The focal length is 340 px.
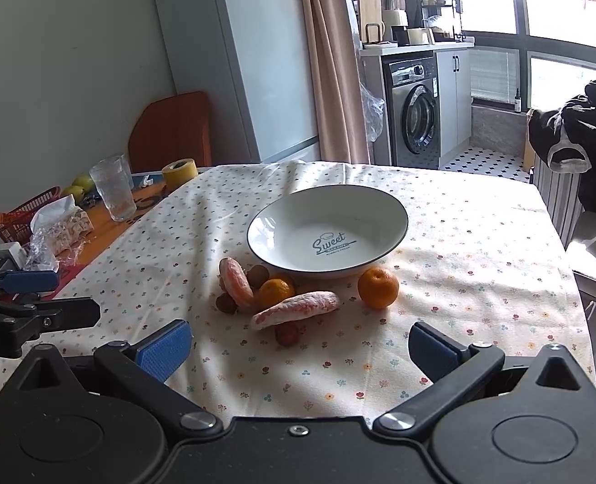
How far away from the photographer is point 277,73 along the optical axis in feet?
3.825

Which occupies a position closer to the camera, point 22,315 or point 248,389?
point 22,315

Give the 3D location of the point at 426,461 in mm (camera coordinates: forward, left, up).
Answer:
(45, -21, -37)

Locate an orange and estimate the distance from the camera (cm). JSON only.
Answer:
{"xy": [276, 291], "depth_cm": 34.2}

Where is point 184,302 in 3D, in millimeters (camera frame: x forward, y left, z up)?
(399, 141, -75)

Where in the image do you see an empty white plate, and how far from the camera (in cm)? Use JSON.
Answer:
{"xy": [329, 233], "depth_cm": 46.4}

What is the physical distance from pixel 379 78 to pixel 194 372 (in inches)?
65.60

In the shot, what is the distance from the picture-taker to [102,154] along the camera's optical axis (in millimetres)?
1272

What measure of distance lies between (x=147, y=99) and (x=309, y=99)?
735mm

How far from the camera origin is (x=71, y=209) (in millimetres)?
618

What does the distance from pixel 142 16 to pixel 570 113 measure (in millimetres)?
1778

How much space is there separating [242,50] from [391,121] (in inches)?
38.08

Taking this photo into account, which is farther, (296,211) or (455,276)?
(296,211)

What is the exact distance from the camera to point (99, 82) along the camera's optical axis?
3.785 feet

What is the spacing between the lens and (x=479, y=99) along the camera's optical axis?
240.0 centimetres

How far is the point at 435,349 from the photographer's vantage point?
10.6 centimetres

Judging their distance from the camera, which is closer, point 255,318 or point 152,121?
point 255,318

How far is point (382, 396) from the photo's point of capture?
256 mm

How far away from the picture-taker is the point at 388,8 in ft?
6.799
